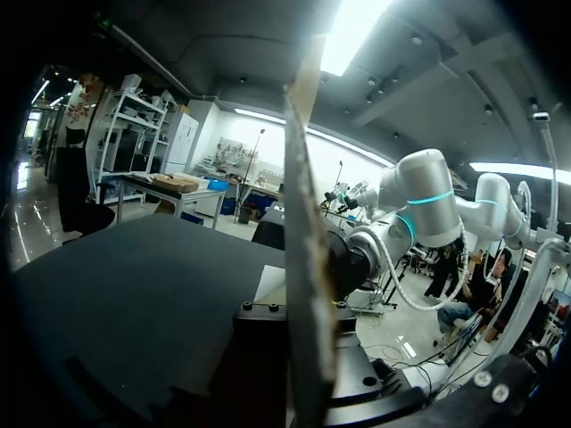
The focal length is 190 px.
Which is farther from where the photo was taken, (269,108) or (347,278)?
(269,108)

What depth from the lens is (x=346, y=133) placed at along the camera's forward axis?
4.255 metres

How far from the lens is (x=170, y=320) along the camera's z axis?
0.735 feet

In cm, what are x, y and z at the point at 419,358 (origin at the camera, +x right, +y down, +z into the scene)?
(116.5, 127.3, 107.4)

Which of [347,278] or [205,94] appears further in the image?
[205,94]

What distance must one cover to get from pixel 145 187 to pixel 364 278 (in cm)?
155.3

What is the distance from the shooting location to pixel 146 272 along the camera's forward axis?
30.1 cm

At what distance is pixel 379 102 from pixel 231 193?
146.83 inches

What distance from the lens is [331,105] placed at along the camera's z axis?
12.854 feet

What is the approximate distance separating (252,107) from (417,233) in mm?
4613

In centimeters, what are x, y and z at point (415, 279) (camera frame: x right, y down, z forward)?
(269.9, 131.3, 338.6)

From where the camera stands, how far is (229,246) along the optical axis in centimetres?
60.3

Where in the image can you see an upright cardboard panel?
[302, 268]

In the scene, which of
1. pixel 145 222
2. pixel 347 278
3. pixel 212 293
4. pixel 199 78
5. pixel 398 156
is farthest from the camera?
pixel 398 156

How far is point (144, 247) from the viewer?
1.244 feet

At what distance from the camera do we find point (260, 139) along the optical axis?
4502 mm

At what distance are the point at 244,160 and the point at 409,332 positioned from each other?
4797 mm

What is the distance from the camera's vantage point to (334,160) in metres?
4.781
